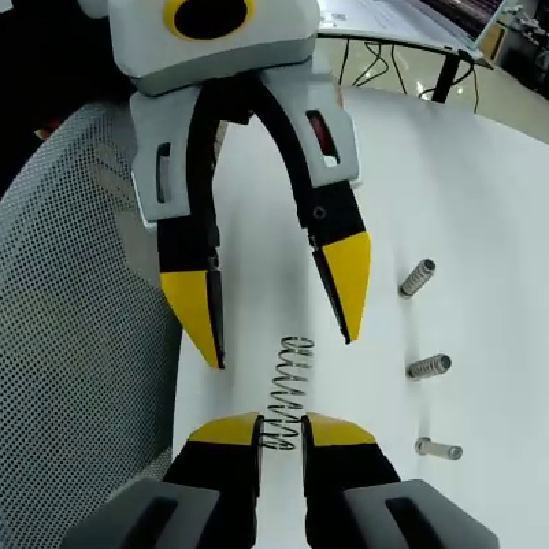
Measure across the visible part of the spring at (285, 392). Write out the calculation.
Actual size ≈ 2.7 cm
Opposite edges: (271, 390), (303, 396)
Size in the image = √((303 - 271)² + (396 - 390)²) = 33 px
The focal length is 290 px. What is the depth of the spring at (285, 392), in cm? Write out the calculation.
Depth = focal length · actual size / size in the image = 290 · 2.7 / 33 = 23.7 cm
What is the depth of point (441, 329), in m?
0.248
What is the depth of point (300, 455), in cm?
21.1
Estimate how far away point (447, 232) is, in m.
0.290
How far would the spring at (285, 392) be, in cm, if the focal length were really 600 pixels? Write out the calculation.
Depth = focal length · actual size / size in the image = 600 · 2.7 / 33 = 49.1 cm
